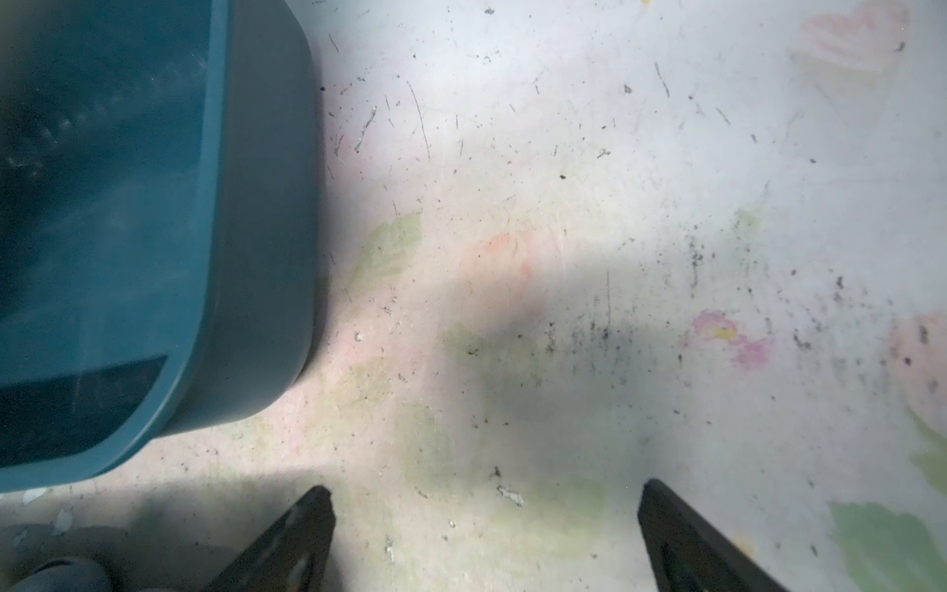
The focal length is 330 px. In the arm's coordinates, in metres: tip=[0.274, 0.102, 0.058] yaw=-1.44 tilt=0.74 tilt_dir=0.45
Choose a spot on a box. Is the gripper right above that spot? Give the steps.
Box: pixel (255, 205)
Where the gripper would land: (507, 459)
Offset right in the picture ≈ -0.084 m
Offset up in the picture ≈ 0.089 m
Picture right, in the arm's axes = (cos(yaw), sin(yaw)) = (cos(-1.44), sin(-1.44)) = (0.130, -0.991)
Picture up, in the arm's axes = (-sin(yaw), cos(yaw)) = (0.991, 0.130)
Move = offset right × picture right + offset up × picture up = -0.084 × (0.130, -0.991) + 0.089 × (0.991, 0.130) = (0.077, 0.095) m
Goal = tip + move = (0.274, 0.102) + (0.077, 0.095) = (0.351, 0.197) m
Distance to move = √(0.077² + 0.095²) = 0.122 m
Lined up (within 0.02 m)? 0.122 ≥ 0.02, so no
